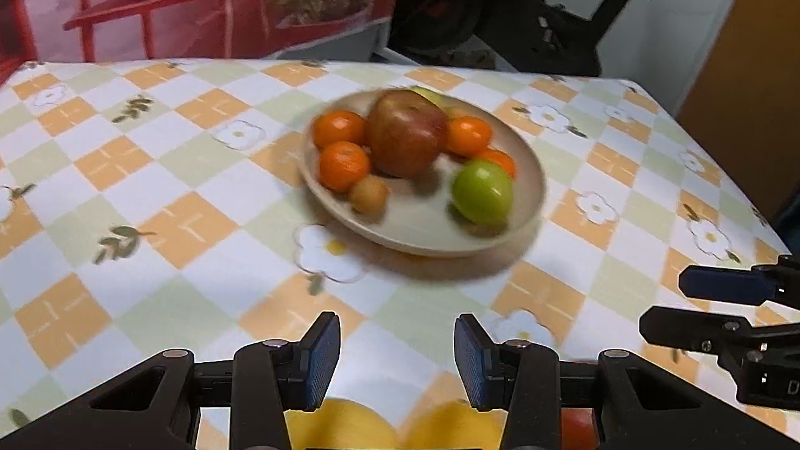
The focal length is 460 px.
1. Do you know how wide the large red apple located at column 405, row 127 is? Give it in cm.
5.8 cm
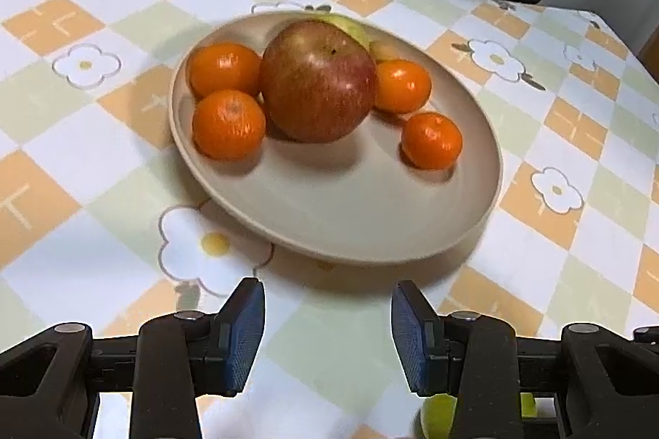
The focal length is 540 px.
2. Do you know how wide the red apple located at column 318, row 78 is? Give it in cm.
6.3 cm
